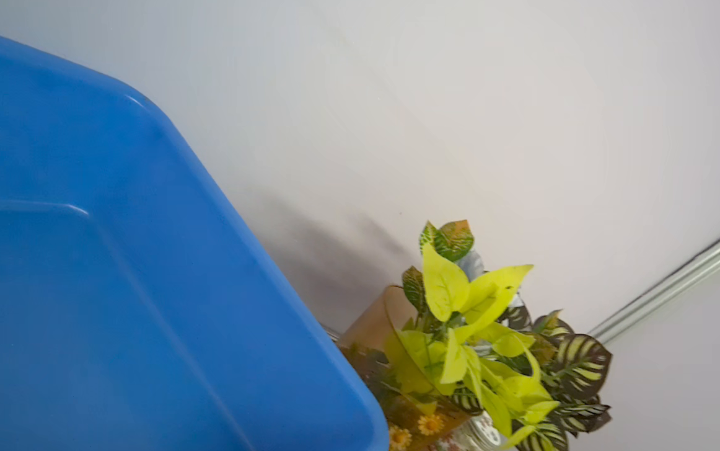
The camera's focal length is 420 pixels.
point (701, 205) vs point (77, 375) farther - point (701, 205)
farther one between point (285, 98) and point (256, 274) - point (285, 98)
depth at point (554, 62) - 50.2 cm
sensor-to-point (567, 223) distance - 64.3 cm
point (222, 429) observed depth - 35.5 cm
